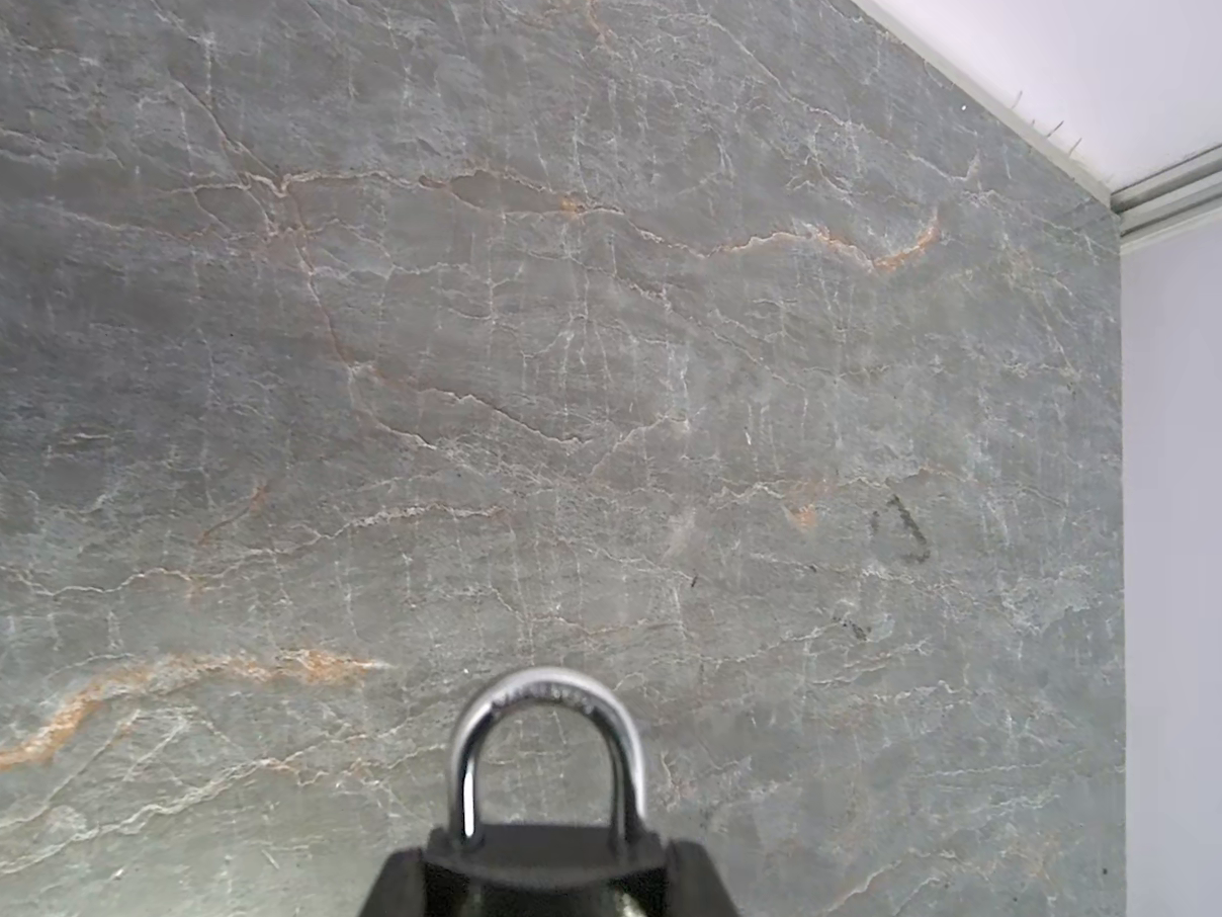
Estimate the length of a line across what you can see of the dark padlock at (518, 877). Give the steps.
True size: about 3.1 cm
Opposite edges: (426, 877), (664, 877)
Size in pixels = 664 - 426 = 238 px
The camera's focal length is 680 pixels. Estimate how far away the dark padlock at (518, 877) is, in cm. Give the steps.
Depth = focal length * true size / size in pixels = 680 * 3.1 / 238 = 8.9 cm
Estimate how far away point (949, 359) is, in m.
0.415
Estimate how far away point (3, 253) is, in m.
0.212
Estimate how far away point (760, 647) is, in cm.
32.5
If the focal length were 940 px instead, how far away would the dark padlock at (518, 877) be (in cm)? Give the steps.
Depth = focal length * true size / size in pixels = 940 * 3.1 / 238 = 12.2 cm
